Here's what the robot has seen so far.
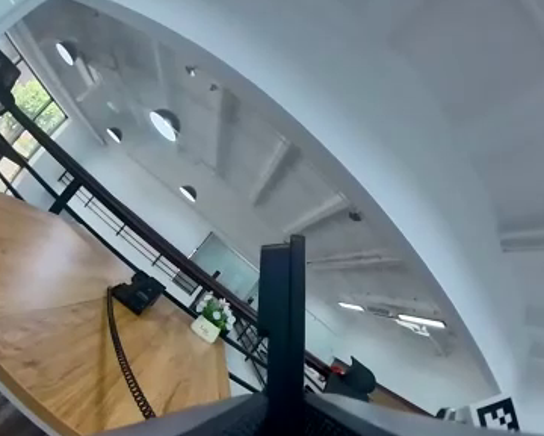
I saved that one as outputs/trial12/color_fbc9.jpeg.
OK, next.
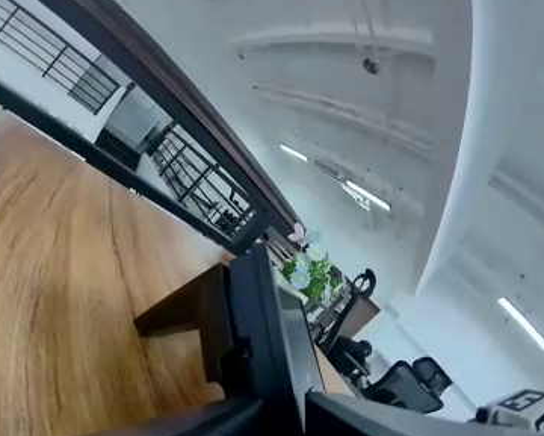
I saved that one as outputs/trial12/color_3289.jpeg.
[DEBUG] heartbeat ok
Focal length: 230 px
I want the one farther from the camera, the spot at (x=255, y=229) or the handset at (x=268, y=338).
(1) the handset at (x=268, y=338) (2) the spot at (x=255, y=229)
2
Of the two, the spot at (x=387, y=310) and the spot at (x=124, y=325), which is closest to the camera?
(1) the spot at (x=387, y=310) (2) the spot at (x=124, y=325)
2
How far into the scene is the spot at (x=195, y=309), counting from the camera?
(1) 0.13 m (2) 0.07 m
1
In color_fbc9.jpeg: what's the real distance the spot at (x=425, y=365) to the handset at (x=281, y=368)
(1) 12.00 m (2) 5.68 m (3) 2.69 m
2
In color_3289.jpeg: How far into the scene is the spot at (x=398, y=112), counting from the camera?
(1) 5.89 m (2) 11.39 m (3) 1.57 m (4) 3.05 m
4
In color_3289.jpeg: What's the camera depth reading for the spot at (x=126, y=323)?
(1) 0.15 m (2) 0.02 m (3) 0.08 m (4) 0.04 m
1
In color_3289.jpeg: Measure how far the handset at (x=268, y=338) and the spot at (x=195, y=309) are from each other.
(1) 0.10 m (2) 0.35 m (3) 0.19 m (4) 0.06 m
4
